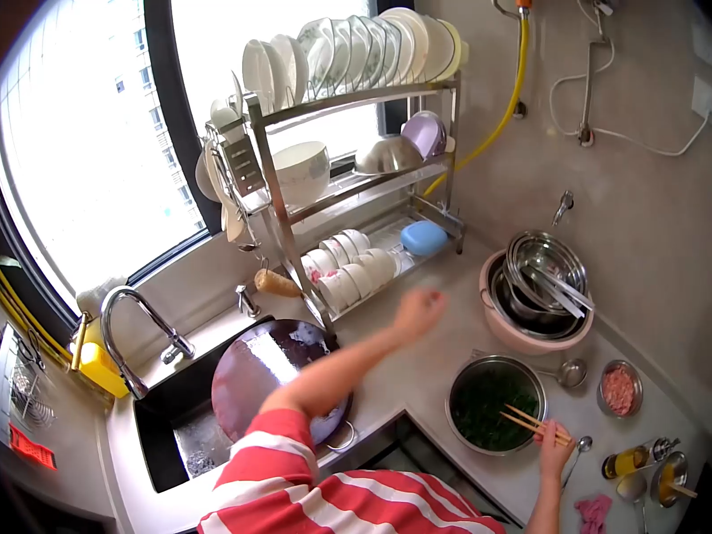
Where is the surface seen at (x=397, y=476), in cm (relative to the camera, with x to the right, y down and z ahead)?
(4.9, 26.7, 27.2)

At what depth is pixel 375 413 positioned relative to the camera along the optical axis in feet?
1.816

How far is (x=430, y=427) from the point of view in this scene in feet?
1.684

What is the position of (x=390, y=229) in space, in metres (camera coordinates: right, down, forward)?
(0.126, -0.139, 0.995)

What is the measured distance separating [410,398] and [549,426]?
1.050 feet

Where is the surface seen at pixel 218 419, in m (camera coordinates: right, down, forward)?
(-0.342, 0.365, 0.531)

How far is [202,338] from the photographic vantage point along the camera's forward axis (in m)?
0.751

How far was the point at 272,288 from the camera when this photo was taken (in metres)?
0.704

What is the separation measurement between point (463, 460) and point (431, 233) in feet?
2.127

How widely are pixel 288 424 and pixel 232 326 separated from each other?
0.598 m

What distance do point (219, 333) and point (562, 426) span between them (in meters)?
0.905

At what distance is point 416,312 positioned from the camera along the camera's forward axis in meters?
0.436

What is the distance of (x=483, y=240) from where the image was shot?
82.4 centimetres

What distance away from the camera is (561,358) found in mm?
543

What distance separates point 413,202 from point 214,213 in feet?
2.292

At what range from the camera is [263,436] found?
0.235 meters

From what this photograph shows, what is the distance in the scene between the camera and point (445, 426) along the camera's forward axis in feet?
1.667

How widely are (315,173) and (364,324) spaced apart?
0.427m
